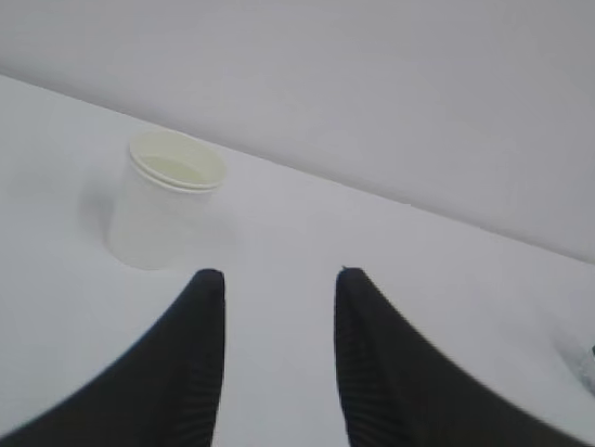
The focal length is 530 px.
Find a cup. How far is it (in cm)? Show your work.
Pixel: (175, 173)
Edges: (125, 263), (188, 137)
Span in the image = sqrt((188 - 125)^2 + (263 - 137)^2) = 141 px
True span ≈ 10.6 cm
Distance from the camera = focal length * true span / span in the image = 530 * 10.6 / 141 = 39.8 cm
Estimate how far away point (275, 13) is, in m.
0.584
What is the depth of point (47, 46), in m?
0.568
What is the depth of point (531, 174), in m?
0.769
